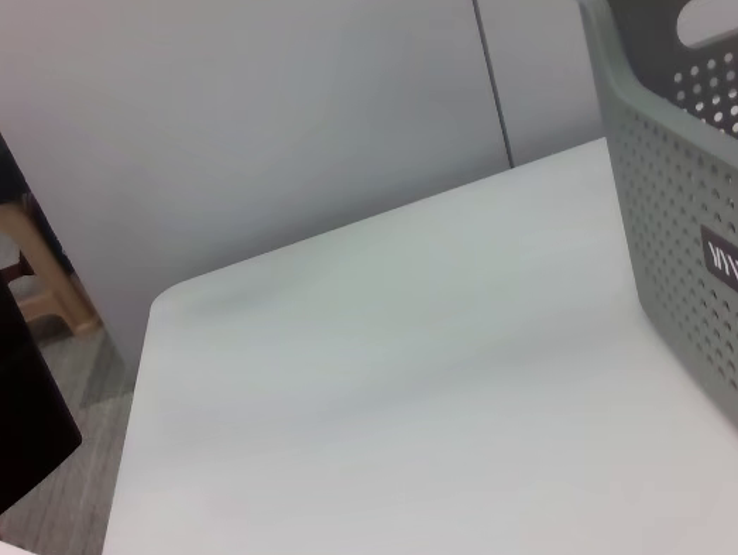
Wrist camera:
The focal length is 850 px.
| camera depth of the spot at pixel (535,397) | 45.2 cm. |
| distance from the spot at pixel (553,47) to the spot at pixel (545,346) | 31.5 cm. |
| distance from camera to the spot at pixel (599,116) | 73.3 cm. |
